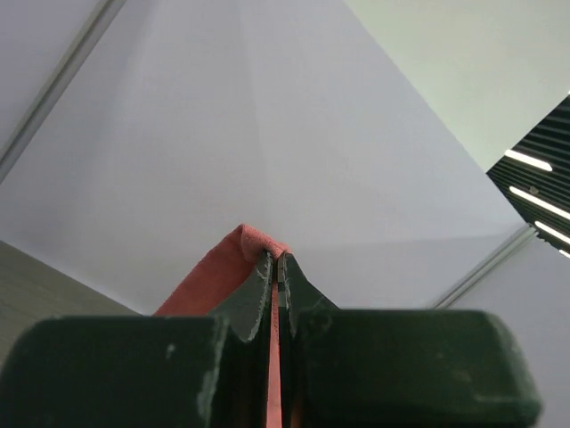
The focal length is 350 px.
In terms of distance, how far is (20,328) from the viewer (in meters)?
0.702

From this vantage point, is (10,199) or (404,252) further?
(404,252)

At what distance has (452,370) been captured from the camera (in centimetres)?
3.0

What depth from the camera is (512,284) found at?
1039 mm

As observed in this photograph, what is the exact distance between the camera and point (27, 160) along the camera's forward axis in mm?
770

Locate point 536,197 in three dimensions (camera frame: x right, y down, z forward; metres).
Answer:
(2.116, -0.156, 2.917)

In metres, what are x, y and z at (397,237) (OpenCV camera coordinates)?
(0.325, 0.063, 1.016)

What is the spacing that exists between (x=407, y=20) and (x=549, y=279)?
808 millimetres

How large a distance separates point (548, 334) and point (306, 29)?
0.995 m

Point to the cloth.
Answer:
(208, 283)

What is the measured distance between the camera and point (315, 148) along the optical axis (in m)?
0.865

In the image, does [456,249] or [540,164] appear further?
[540,164]

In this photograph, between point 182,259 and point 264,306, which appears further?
point 182,259

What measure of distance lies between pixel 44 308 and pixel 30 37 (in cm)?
55.0

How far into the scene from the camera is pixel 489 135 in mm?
876

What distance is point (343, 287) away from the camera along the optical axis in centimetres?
106.1

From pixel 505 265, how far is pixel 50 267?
4.247 ft

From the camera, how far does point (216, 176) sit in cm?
85.7
